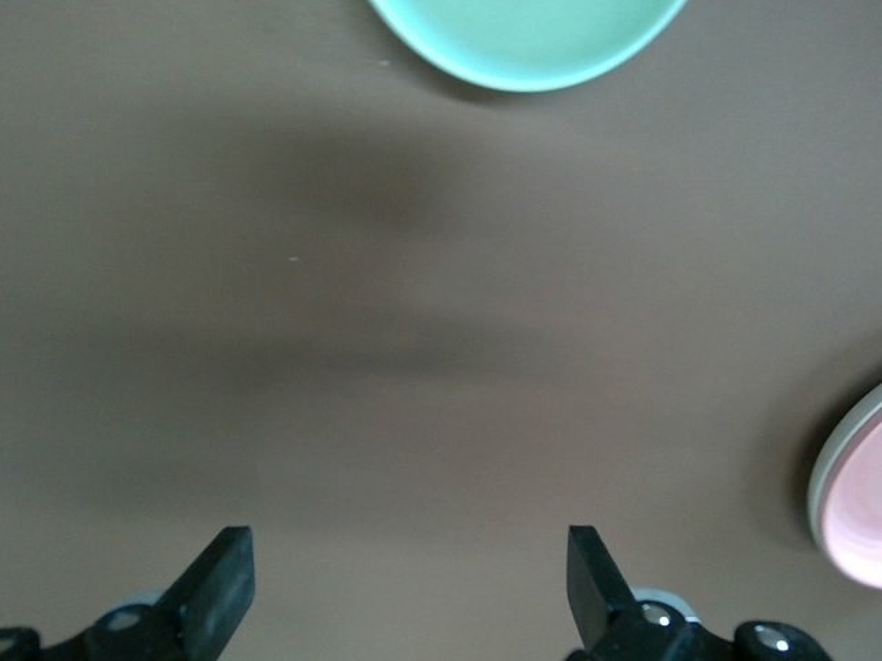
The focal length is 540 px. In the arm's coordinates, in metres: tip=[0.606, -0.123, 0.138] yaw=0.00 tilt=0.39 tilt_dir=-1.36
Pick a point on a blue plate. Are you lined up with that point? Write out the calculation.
Blue plate: at (500, 44)
Going straight down, the gripper lands at: (402, 327)
Gap right in the picture ≈ 0.051 m
Gap up in the picture ≈ 0.138 m
Picture right, in the arm's axes = (cos(yaw), sin(yaw)) = (cos(0.00), sin(0.00)) = (1.000, 0.000)
Picture up, in the arm's axes = (-sin(yaw), cos(yaw)) = (0.000, 1.000)
Move = gap right * picture right + gap up * picture up = 0.051 * (1.000, 0.000) + 0.138 * (0.000, 1.000) = (0.051, 0.138) m
Goal = tip + move = (0.606, -0.123) + (0.051, 0.138) = (0.657, 0.015) m
Length of the move = sqrt(0.051^2 + 0.138^2) = 0.147 m
Lined up (within 0.02 m)? 0.147 >= 0.02, so no
